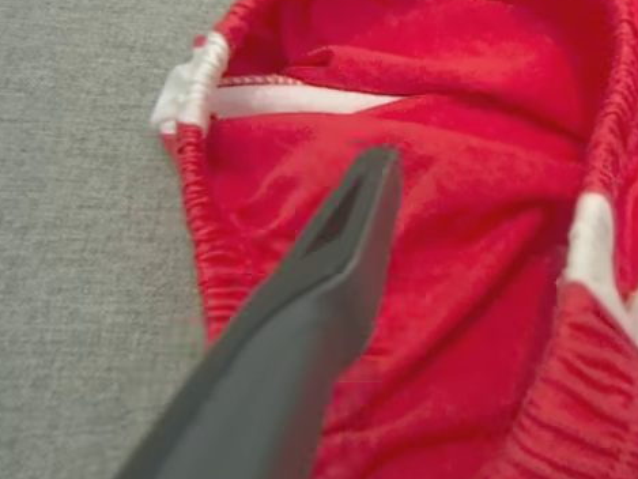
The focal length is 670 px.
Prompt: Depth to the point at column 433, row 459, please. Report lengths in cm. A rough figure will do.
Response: ~14 cm.

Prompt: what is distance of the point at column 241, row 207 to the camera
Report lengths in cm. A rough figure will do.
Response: ~16 cm.

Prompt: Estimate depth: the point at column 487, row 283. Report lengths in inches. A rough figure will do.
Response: ~6 in.

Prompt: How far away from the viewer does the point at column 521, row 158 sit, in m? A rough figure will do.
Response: ~0.14 m.

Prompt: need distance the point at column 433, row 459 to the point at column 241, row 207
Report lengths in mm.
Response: ~70 mm.

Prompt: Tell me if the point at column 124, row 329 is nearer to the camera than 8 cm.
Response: No.

